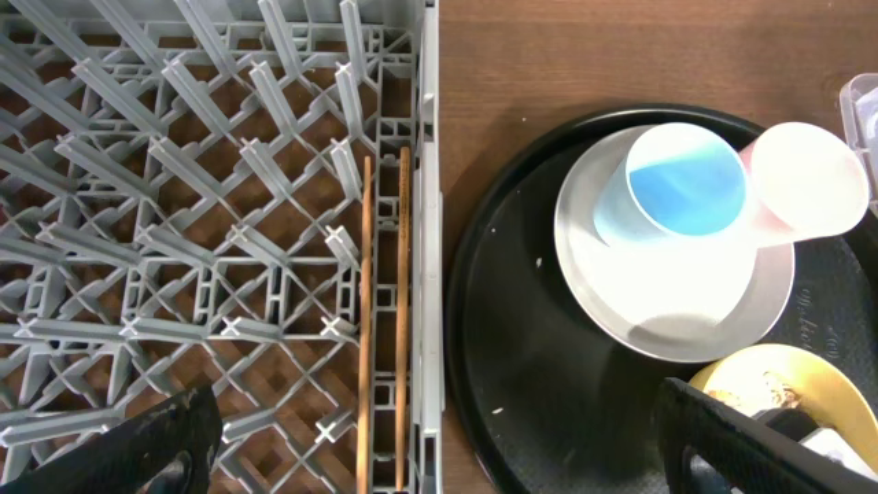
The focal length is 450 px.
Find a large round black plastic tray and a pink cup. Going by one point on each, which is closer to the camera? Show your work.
Large round black plastic tray: at (553, 389), depth ≈ 32.4 cm
Pink cup: at (810, 180), depth ≈ 28.0 cm
Compare the depths: 28.0 < 32.4
Answer: pink cup
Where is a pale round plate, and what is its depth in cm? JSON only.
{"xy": [687, 303], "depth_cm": 34.3}
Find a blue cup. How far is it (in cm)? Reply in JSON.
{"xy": [672, 199], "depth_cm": 30.9}
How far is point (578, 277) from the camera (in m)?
0.338
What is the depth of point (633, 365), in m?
0.331
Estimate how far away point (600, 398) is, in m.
0.324
